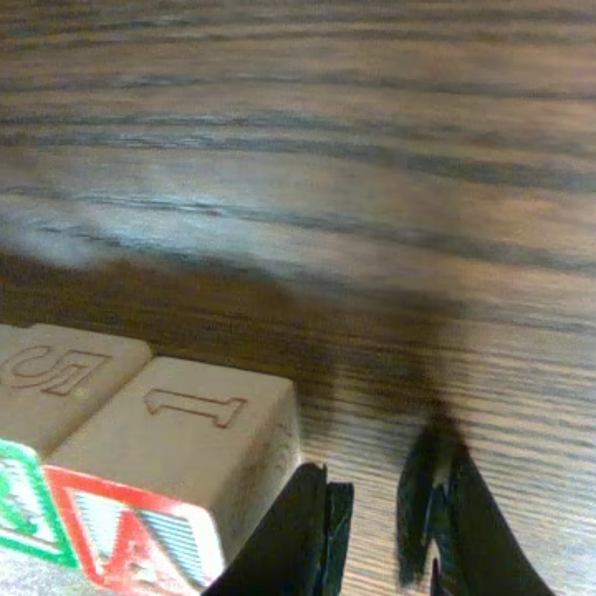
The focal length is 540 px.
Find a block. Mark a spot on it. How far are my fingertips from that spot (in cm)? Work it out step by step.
Where the fingertips would meet: at (348, 493), depth ≈ 9.5 cm
Block: at (168, 474), depth ≈ 7.9 cm
Ahead = object depth - fingertip depth = 7.9 - 9.5 = -1.6 cm
Right of the fingertips ≈ -2.7 cm
Down from the fingertips ≈ -0.8 cm
Straight-line distance = sqrt(ahead^2 + right^2 + down^2) = sqrt((-1.6)^2 + (-2.7)^2 + (-0.8)^2) = 3.2 cm
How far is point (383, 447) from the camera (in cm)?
10.0
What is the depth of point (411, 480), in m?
0.080
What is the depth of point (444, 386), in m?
0.089
